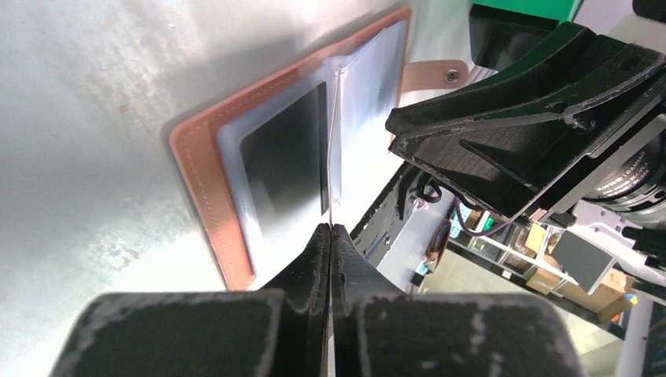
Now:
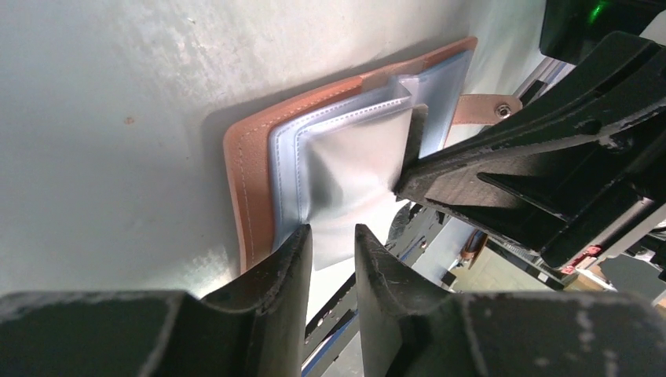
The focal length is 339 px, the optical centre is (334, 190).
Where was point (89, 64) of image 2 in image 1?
[93, 59]
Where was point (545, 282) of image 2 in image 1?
[509, 279]
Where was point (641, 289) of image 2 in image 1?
[587, 269]
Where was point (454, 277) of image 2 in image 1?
[422, 278]
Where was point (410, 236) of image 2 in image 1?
[374, 232]
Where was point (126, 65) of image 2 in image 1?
[121, 61]
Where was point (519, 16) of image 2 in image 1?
[445, 26]
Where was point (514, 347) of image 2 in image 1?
on the gripper
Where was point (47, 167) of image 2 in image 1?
[57, 146]
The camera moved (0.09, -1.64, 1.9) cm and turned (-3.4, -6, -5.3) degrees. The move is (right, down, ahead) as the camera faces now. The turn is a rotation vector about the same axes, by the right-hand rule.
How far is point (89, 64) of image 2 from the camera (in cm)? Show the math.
Match in image 1: (93, 59)
Lens distortion: small
Corrected for the turn = (93, 59) rotated by (3.4, 6, 5.3) degrees = (151, 25)
Parallax in x = 151 − 89 = 62 px
Pixels from centre = 151 − 334 = -183 px
Depth = (focal length × move right − pixels from centre × move ahead) ÷ parallax = (339 × 0.09 − (-183) × 1.9) ÷ 62 = (30.51 − (-347.7)) ÷ 62 = 378.21 ÷ 62 = 6.1 cm
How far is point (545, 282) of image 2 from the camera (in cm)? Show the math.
Match in image 1: (509, 279)
Lens distortion: small
Corrected for the turn = (509, 279) rotated by (3.4, 6, 5.3) degrees = (545, 281)
Parallax in y = 281 − 282 = -1 px, too small to triangulate
Depth ≈ 398.8 cm
